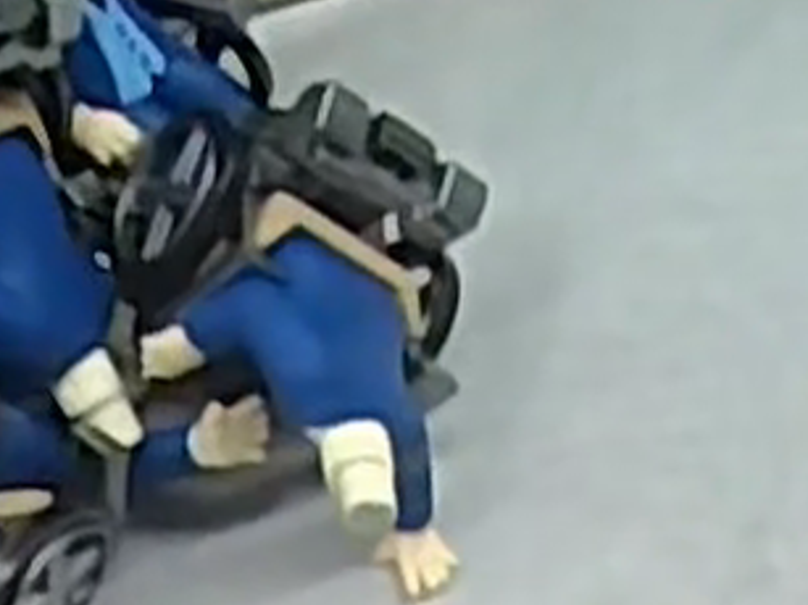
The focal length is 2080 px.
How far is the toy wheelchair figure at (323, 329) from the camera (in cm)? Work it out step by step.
Endpoints: (401, 119), (404, 597)
Physical size: about 6.8 cm
Size in pixels = sqrt((404 - 401)^2 + (597 - 119)^2) = 478 px
Distance from the camera = focal length * physical size / size in pixels = 2080 * 6.8 / 478 = 29.6 cm
